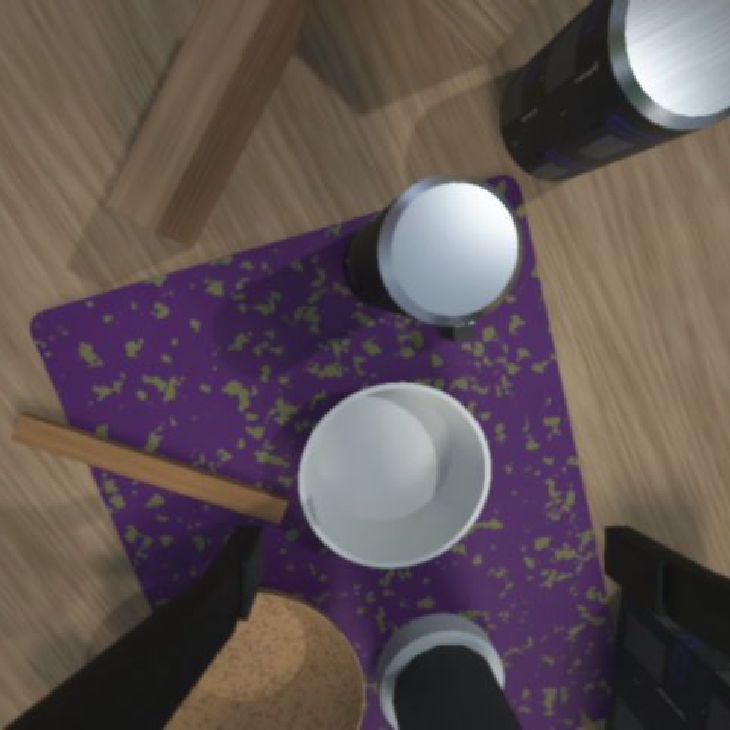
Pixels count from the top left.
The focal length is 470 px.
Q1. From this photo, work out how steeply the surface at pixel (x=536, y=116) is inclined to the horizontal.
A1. 90°

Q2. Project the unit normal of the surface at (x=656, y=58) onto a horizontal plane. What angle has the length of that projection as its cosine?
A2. 90°

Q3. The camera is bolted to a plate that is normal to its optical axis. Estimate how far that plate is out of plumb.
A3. 77°

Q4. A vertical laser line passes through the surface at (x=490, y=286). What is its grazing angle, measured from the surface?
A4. 90°

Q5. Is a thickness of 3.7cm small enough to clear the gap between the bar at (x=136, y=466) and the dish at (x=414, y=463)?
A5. nope

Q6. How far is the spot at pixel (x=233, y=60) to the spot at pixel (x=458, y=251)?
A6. 12.5cm

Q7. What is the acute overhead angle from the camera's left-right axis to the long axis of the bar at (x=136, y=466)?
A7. 23°

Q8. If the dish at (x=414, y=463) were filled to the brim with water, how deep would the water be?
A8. 3.5cm

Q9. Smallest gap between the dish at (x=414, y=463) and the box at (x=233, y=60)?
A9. 12.0cm

